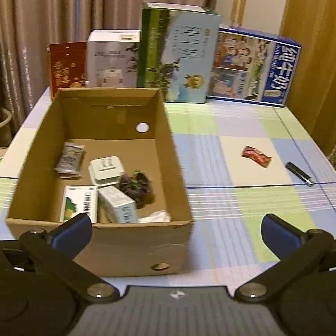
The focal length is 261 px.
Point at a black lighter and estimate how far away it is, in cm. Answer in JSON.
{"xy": [298, 173], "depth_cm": 55.4}
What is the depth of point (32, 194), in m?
0.33
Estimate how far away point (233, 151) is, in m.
0.60
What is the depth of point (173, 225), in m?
0.27
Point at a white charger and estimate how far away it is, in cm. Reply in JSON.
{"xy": [106, 170], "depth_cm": 46.2}
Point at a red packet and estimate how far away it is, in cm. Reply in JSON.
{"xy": [257, 156], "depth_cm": 58.5}
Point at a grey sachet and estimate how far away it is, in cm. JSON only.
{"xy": [70, 156], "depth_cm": 48.2}
